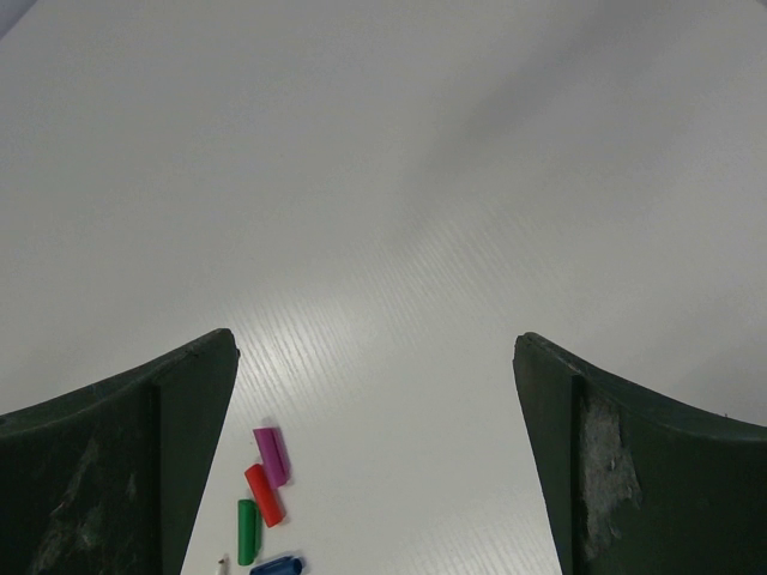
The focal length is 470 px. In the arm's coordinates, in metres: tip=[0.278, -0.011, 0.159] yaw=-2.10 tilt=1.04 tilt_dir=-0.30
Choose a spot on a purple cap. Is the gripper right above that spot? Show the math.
Purple cap: pixel (267, 436)
Spot straight below the gripper: (475, 338)
Gap right in the image ≈ -0.143 m
Gap up in the image ≈ -0.067 m
Image right, in the arm's axes = (cos(yaw), sin(yaw)) = (cos(-2.10), sin(-2.10)) = (-0.505, -0.863)
Image up, in the arm's axes = (-sin(yaw), cos(yaw)) = (0.863, -0.505)
Move = gap right × image right + gap up × image up = -0.143 × (-0.505, -0.863) + (-0.067) × (0.863, -0.505) = (0.014, 0.157) m
New position = tip + move = (0.278, -0.011) + (0.014, 0.157) = (0.292, 0.146) m
Distance to move = √(0.014² + 0.157²) = 0.158 m
Lined up (within 0.02 m)? 0.158 ≥ 0.02, so no
